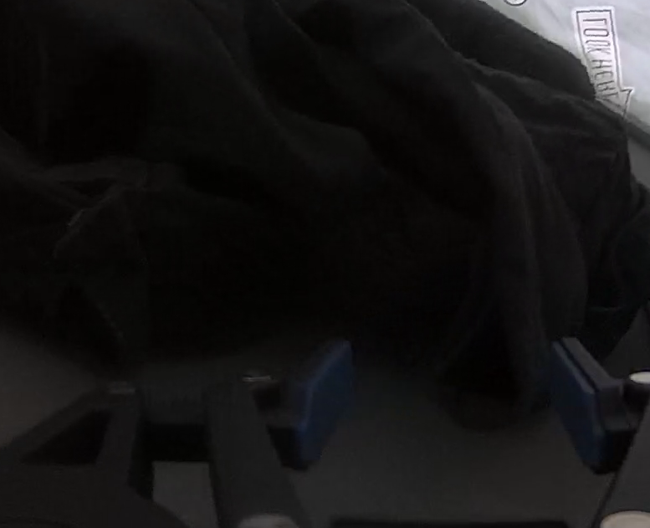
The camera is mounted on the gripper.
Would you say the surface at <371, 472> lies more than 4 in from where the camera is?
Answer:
yes
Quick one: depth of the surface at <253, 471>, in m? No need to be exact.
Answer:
0.07 m
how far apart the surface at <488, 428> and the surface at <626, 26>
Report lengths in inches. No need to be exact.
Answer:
18 in
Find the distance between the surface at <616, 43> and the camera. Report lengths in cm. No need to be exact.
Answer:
57 cm
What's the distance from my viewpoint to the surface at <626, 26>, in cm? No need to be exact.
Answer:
55 cm
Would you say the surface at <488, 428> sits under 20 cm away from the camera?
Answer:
no
